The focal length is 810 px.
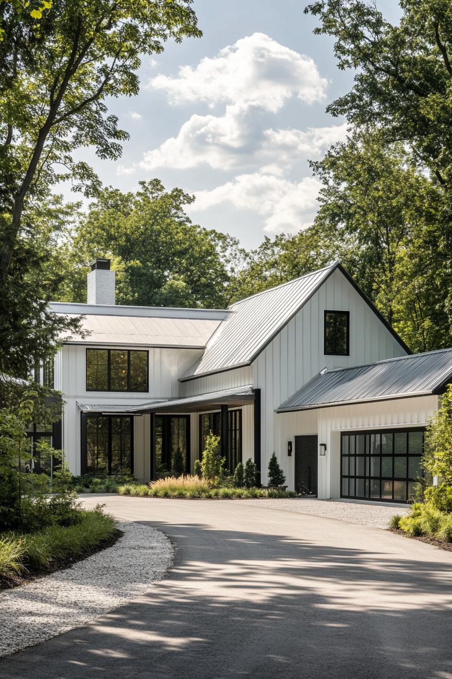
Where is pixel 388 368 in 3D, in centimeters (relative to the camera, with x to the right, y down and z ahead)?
(485, 87, 2428)

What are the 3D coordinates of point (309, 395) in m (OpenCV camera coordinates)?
(2.78, 1.87, 26.98)

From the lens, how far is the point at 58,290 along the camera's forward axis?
2145 cm

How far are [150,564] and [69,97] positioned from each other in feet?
49.9

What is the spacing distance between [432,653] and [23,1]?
10.3 metres

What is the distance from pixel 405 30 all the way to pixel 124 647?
2885cm

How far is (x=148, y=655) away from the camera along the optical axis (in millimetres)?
6281

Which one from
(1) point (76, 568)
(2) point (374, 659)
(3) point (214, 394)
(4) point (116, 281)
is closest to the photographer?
(2) point (374, 659)

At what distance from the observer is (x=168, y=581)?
9.58 meters

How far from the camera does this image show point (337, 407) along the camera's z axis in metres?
24.8

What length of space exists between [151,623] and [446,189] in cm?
2568

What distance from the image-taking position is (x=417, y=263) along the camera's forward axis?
32.7 meters

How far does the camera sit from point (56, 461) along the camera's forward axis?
1313 inches

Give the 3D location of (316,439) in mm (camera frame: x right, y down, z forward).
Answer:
(2996, 3296, 26844)

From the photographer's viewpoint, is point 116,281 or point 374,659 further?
point 116,281

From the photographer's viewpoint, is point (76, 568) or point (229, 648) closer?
point (229, 648)

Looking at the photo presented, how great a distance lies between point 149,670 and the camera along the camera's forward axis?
233 inches

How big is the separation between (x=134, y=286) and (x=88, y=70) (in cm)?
3317

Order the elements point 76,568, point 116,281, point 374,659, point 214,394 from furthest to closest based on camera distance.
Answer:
point 116,281 > point 214,394 > point 76,568 > point 374,659

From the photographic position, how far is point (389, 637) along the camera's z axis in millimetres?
6836

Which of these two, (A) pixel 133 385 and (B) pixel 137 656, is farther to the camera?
(A) pixel 133 385

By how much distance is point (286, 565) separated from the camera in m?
10.8

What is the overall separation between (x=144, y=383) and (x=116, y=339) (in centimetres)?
230
